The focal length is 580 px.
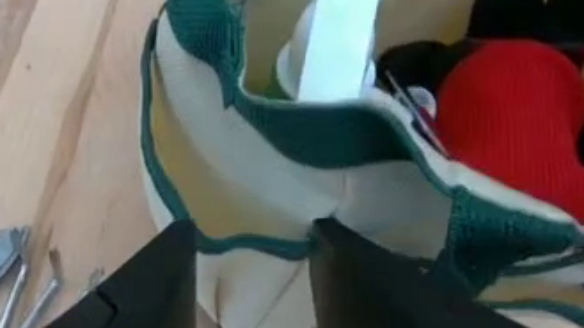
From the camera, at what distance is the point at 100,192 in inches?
10.25

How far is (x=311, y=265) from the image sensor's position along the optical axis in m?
0.107

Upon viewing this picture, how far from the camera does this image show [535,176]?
7.82 inches

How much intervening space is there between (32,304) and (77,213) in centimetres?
4.5

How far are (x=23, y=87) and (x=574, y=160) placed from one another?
248 mm

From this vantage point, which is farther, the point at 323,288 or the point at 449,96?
the point at 449,96

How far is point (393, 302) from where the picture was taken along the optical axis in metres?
0.075

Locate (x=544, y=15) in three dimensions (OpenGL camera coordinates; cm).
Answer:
(9.8, 6.0, -24.5)

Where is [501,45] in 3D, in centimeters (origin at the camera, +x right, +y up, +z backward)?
(7.7, 4.5, -23.1)

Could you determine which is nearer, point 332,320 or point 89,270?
point 332,320

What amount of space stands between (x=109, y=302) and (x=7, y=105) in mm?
247

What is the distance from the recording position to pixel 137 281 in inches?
2.99

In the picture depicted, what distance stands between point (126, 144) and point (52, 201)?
1.81 inches

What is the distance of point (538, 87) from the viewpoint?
0.713 ft

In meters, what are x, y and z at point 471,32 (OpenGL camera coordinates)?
(0.075, 0.057, -0.261)

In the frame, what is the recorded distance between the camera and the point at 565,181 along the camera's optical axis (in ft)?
0.651

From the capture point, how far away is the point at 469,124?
0.697 ft

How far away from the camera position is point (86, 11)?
12.57 inches

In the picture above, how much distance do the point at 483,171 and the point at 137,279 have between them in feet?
0.487
